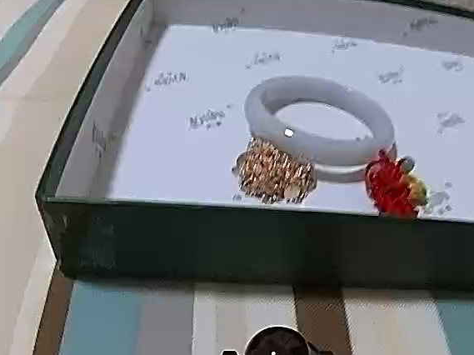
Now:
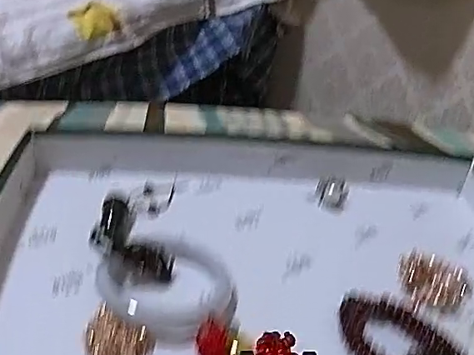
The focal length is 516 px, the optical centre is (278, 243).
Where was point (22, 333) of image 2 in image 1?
[157, 165]
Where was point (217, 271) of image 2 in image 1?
[375, 114]
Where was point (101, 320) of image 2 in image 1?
[256, 149]
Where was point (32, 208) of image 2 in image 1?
[154, 54]
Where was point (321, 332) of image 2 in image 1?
out of view
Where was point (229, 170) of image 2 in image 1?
[364, 31]
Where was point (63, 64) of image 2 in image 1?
out of view
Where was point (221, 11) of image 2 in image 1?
out of view
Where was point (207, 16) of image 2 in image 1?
out of view
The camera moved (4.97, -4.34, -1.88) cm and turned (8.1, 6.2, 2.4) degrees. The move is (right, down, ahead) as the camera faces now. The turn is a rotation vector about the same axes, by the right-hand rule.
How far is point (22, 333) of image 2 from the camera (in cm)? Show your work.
Same point in image 1: (157, 165)
Lens distortion: too large to triangulate
Depth by eye: about 22.1 cm
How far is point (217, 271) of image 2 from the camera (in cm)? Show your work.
Same point in image 1: (375, 114)
Lens distortion: small
With the camera's turn undone = (375, 114) rotated by (-8.1, -6.2, -2.4) degrees = (313, 188)
Shift in x = 313 - 217 = 96 px
Pixels from centre = 313 - 278 = 35 px
Depth = (focal length * move right - pixels from centre * move ahead) / shift = (516 * 4.97 - 35 * (-1.88)) / 96 = (2564.52 - (-65.8)) / 96 = 2630.32 / 96 = 27.4 cm
